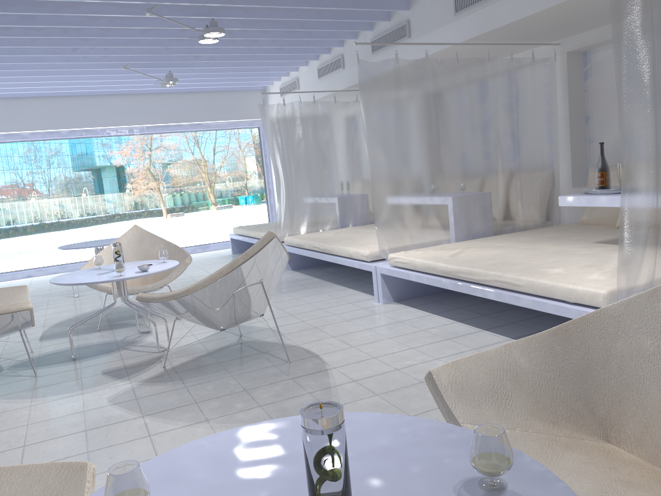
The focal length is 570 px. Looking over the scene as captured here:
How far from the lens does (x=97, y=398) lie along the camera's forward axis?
299cm

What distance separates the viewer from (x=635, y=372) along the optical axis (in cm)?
155

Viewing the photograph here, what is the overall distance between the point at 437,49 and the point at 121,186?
268 inches

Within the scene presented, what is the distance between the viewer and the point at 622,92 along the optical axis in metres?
2.40

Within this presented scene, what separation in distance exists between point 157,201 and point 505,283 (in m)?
8.26

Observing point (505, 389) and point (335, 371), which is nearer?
point (505, 389)

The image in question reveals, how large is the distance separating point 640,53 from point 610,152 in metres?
2.87

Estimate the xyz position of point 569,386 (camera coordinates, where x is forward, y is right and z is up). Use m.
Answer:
(1.64, 0.68, -0.40)

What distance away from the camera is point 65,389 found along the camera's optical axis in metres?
3.19

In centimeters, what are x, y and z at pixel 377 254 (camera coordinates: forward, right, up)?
(459, 38, -5)

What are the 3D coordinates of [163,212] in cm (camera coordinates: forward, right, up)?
(1033, -301, 63)

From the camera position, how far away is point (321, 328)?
3918 millimetres

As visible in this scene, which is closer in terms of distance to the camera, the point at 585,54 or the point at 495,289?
the point at 495,289

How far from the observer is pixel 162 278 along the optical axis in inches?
194

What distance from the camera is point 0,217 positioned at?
30.4 ft

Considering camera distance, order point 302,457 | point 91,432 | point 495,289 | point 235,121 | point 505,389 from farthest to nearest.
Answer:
point 235,121 > point 495,289 > point 91,432 > point 505,389 > point 302,457

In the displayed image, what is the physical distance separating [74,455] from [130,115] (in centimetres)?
683

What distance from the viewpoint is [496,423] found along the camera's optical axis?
1529 mm

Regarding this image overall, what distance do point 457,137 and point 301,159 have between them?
227 cm

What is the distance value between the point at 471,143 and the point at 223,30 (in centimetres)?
222

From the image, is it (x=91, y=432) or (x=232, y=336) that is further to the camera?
(x=232, y=336)

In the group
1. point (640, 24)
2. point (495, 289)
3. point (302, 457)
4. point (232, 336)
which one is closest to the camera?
point (302, 457)

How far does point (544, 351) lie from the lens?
170 centimetres
